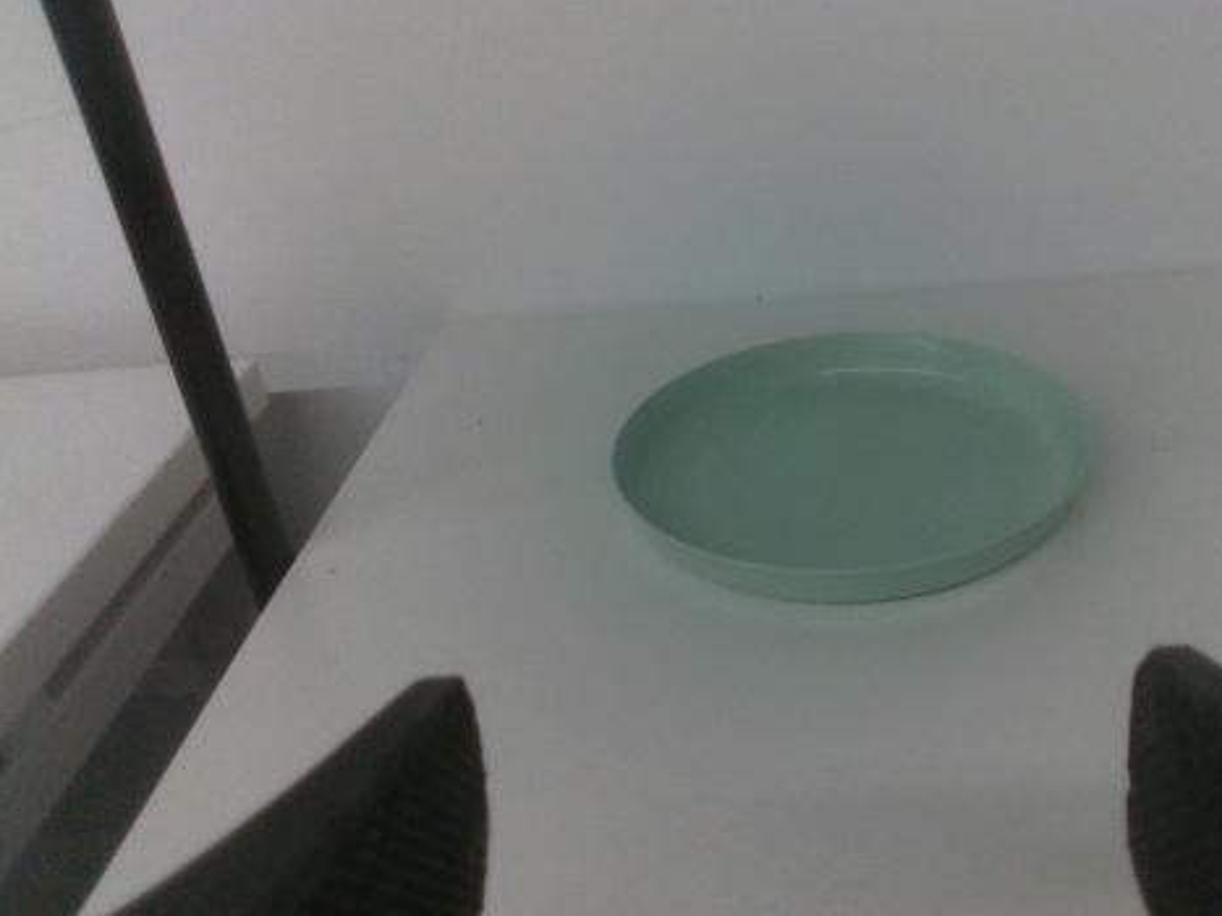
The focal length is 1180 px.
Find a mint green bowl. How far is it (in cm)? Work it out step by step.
Pixel: (846, 467)
Edges: (613, 467), (1084, 467)
Size in the image = 1084 - 613 = 471 px
True size: about 18.4 cm
Distance = focal length * true size / size in the image = 1180 * 18.4 / 471 = 46.1 cm
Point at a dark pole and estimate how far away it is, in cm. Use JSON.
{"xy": [142, 194], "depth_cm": 38.7}
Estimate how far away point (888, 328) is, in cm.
61.0
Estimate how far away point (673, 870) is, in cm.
31.3
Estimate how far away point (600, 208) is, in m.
0.628
